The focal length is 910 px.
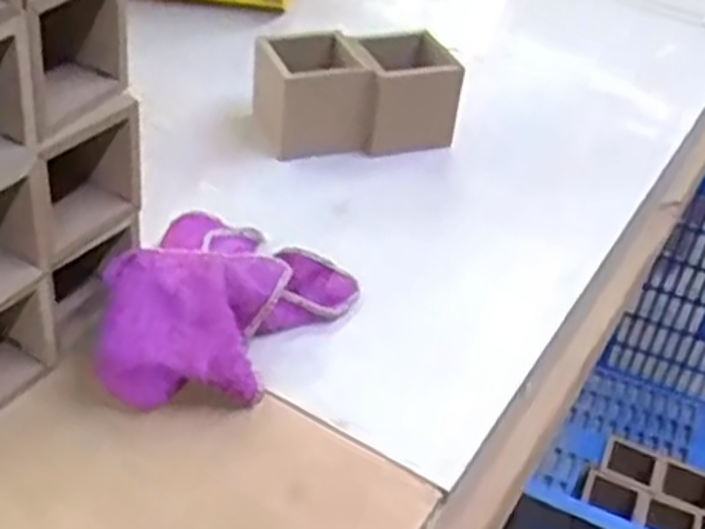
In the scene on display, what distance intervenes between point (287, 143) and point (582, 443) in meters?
0.899

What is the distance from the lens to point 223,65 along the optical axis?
2.597 feet

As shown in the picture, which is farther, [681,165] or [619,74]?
[619,74]

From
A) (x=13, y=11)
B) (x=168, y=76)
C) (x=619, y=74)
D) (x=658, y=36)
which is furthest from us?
(x=619, y=74)

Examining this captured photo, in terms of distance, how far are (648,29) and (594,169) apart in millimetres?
361

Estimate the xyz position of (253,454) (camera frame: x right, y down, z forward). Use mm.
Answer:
(-44, 84, 409)

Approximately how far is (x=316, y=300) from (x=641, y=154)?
82.8 cm

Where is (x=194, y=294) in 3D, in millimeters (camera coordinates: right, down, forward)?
(-73, 14, 421)

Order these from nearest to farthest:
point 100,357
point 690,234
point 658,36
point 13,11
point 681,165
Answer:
point 13,11 < point 100,357 < point 681,165 < point 658,36 < point 690,234

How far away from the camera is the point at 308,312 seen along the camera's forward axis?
474 millimetres

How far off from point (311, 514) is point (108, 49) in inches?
8.71

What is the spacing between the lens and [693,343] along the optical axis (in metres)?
1.377

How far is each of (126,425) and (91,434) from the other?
0.63 inches

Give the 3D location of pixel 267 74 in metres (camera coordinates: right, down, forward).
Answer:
(-0.056, -0.123, 0.587)

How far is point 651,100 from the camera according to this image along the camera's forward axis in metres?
1.064

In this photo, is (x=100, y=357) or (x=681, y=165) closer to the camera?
(x=100, y=357)

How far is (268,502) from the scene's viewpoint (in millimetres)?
394

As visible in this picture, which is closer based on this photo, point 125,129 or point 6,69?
point 6,69

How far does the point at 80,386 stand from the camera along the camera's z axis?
1.412 feet

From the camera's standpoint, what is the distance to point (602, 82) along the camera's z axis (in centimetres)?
103.5

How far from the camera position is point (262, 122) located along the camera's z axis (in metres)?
0.600

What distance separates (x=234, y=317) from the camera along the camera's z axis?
0.429m

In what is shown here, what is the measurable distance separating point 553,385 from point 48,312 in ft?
0.865
